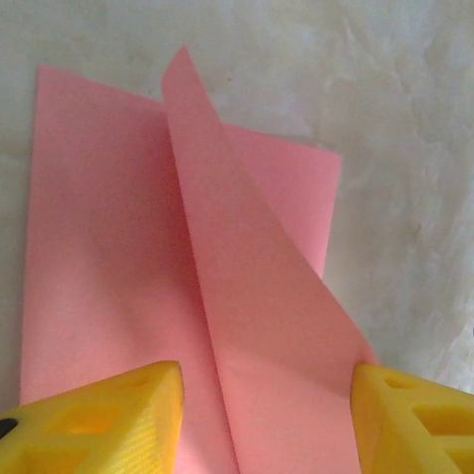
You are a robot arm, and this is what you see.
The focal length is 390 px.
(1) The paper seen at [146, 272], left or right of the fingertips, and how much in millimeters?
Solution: 30 mm left.
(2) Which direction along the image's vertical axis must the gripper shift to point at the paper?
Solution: Up.
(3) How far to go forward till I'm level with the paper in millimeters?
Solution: 14 mm.
